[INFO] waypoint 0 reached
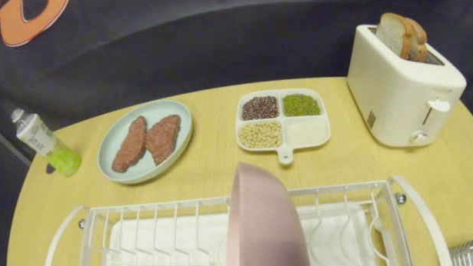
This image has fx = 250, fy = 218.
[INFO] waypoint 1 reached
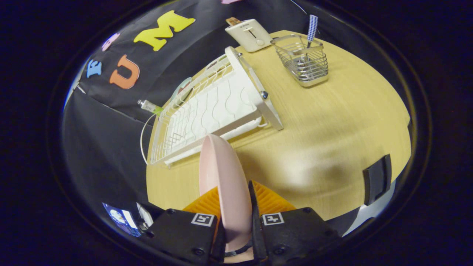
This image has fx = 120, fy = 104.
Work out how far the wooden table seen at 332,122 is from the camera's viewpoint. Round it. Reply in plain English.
About 6 inches from the camera.

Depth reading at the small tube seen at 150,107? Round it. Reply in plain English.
Depth: 20 inches.

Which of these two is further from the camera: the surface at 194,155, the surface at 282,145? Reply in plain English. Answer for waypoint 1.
The more distant is the surface at 194,155.

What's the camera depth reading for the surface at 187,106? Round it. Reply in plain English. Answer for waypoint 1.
Approximately 17 inches.

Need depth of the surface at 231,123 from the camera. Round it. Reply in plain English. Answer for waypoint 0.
Somewhere near 19 inches.

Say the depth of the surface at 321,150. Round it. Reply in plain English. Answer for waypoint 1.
6 inches.

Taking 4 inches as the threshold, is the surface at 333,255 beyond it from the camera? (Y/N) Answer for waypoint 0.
Y

